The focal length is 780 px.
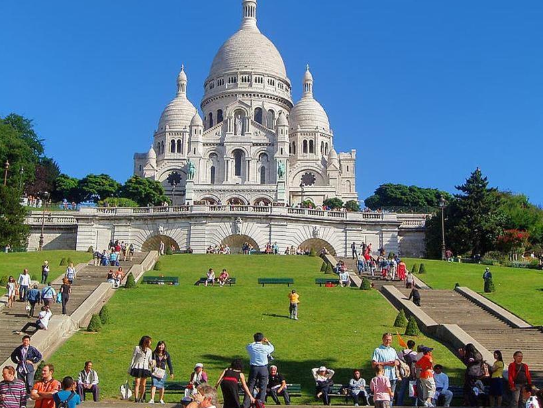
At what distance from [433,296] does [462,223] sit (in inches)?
938

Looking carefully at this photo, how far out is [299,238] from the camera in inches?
2022

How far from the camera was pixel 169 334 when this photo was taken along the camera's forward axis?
21343mm

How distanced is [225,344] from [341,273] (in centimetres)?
1259

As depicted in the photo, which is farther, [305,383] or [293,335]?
[293,335]

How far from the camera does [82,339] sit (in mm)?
20922

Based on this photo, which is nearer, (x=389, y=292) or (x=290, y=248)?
(x=389, y=292)

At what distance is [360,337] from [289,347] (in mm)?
2481

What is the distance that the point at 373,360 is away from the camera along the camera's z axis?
43.3ft

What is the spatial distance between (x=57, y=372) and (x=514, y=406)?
9.79 metres

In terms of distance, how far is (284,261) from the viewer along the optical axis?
133 ft

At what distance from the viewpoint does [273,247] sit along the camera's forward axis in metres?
49.1

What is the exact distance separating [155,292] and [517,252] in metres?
31.6

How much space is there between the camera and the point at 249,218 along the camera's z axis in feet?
164

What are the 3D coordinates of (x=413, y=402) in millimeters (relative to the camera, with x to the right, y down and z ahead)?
(2630, 3681, 14603)

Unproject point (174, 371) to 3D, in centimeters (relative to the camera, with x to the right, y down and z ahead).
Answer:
(-218, 375, 1743)

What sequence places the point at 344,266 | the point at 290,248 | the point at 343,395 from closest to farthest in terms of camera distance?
the point at 343,395 < the point at 344,266 < the point at 290,248

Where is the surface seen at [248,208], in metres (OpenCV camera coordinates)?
(-1.54, 0.31, 50.68)

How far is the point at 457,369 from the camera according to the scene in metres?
18.7

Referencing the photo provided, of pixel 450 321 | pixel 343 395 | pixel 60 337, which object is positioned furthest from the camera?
pixel 450 321

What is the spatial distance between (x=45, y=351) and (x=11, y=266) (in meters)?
17.2

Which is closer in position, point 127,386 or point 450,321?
point 127,386

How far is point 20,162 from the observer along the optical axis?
65.6 m
